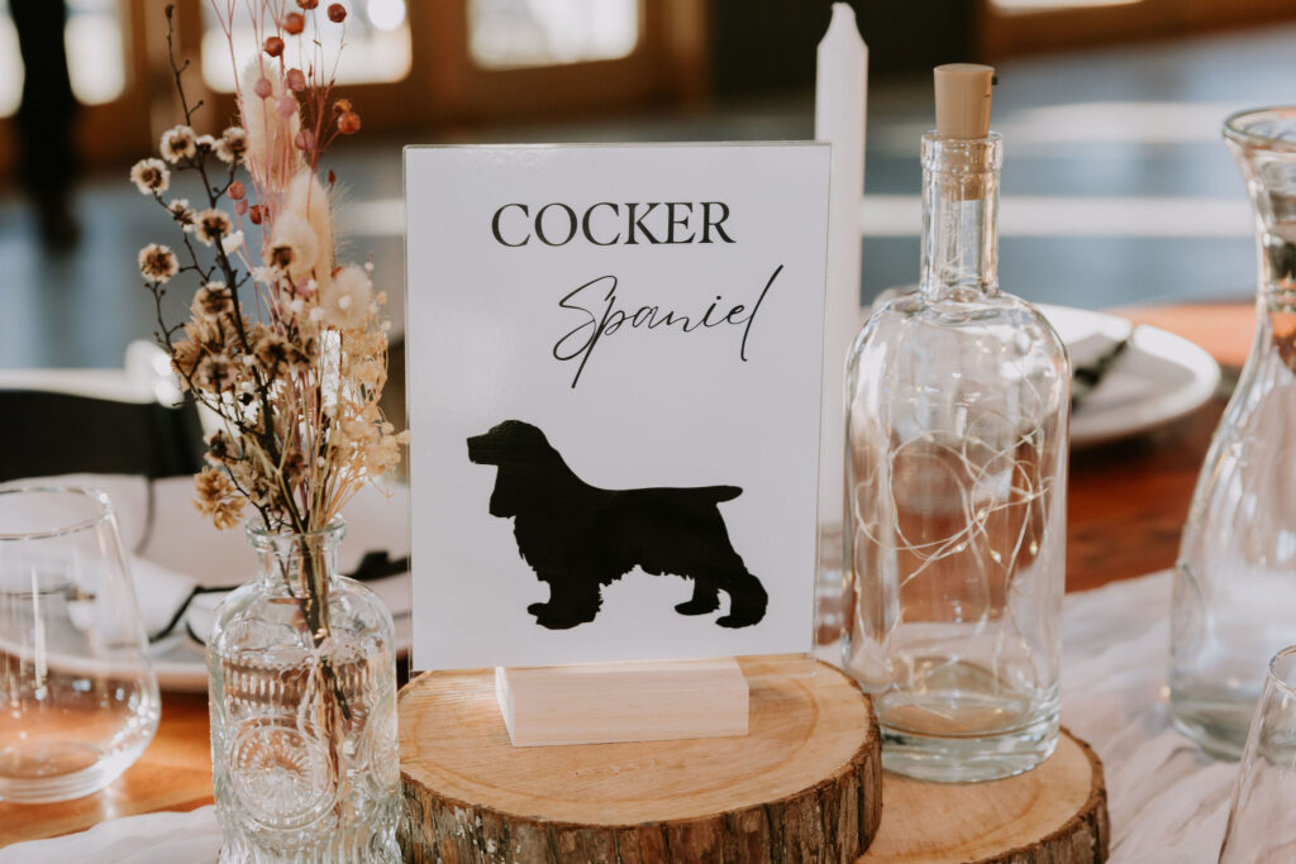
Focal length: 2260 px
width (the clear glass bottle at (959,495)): 8 cm
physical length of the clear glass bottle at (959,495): 25 cm
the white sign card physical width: 16 cm
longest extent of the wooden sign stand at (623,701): 10 cm
